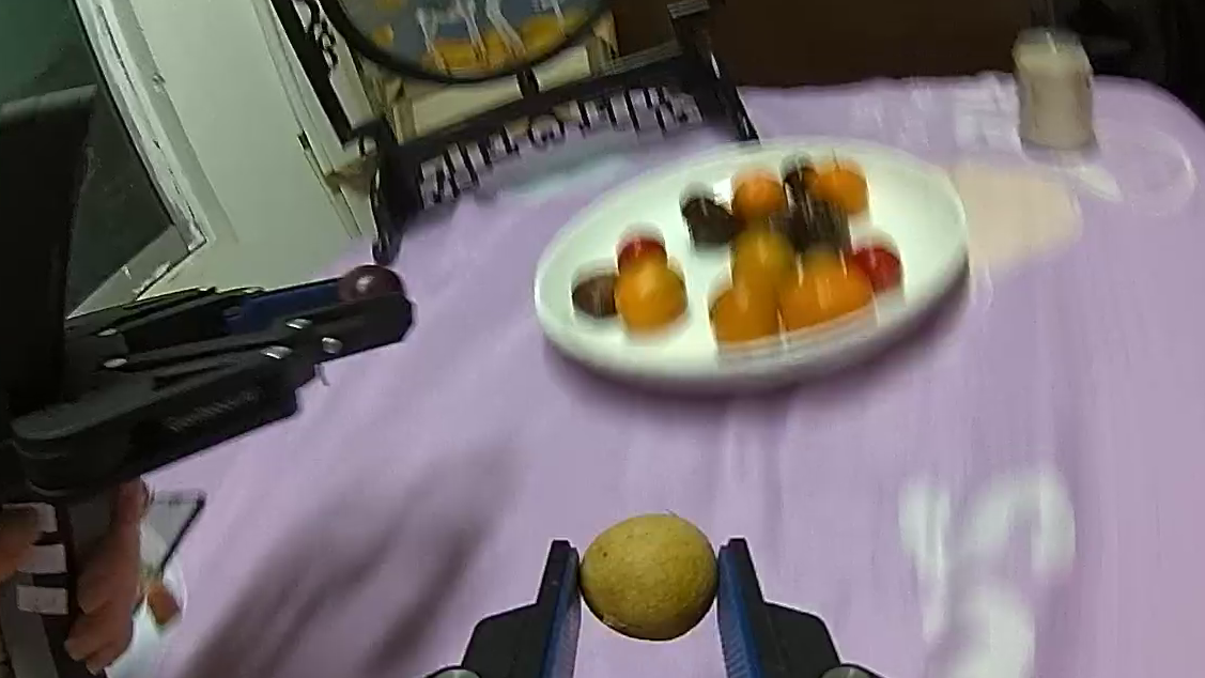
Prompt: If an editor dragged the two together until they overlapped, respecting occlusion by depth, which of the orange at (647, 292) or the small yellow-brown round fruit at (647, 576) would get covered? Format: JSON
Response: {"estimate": "the orange"}

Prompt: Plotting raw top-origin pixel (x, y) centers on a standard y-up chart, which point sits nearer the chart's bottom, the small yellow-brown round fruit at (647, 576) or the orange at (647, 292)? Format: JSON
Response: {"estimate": "the orange"}

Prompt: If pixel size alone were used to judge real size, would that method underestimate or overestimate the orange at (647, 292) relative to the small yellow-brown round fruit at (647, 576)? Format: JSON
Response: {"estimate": "underestimate"}

